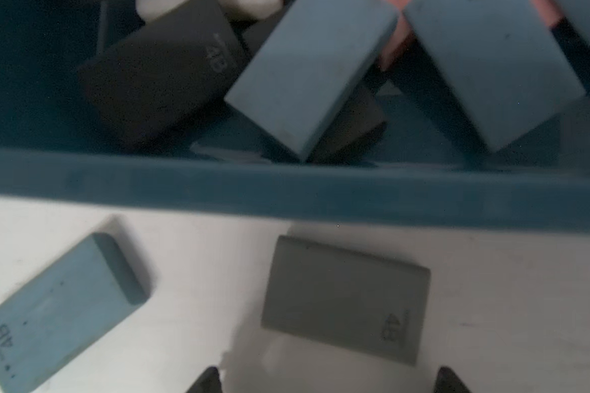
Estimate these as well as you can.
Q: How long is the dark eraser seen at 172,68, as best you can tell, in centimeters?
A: 4.4 cm
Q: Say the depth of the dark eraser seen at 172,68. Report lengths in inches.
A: 3.7 in
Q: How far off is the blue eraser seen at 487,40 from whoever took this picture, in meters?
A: 0.083 m
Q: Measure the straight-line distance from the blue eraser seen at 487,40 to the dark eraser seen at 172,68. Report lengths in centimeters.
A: 8.4 cm
